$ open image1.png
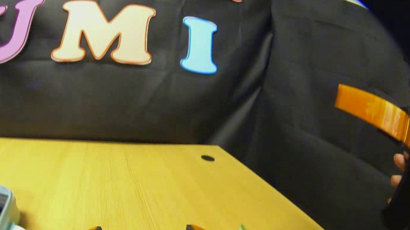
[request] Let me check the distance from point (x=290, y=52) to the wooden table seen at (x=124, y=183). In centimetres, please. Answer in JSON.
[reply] {"result_cm": 91.4}
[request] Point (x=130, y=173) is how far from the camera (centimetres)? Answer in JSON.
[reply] {"result_cm": 42.6}
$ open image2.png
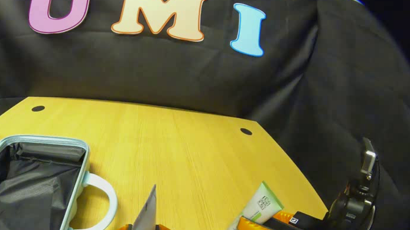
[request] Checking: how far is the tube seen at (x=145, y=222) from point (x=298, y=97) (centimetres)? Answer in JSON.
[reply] {"result_cm": 100.5}
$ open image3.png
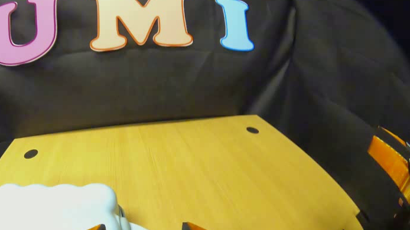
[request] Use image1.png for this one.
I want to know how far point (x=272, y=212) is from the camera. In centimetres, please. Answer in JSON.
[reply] {"result_cm": 39.9}
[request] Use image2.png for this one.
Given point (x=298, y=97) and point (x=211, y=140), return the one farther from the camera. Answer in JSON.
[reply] {"result": "point (x=298, y=97)"}
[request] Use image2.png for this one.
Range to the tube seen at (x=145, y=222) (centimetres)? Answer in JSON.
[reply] {"result_cm": 9.7}
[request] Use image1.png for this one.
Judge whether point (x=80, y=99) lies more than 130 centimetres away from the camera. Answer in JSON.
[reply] {"result": false}
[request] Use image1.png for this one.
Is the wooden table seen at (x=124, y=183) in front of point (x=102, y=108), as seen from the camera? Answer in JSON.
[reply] {"result": true}
